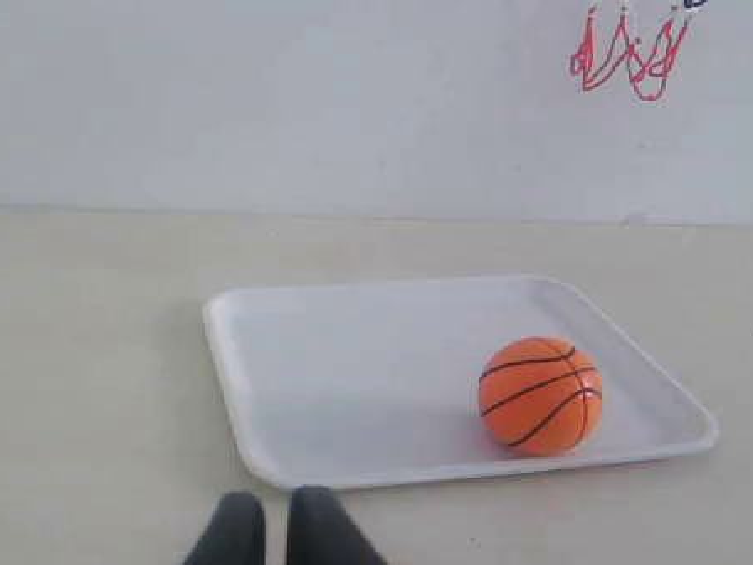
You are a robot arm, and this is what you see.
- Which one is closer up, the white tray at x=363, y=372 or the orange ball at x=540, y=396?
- The orange ball.
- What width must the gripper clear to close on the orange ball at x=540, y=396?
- 5.8 centimetres.
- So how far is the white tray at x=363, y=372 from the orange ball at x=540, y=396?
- 11.3 centimetres.
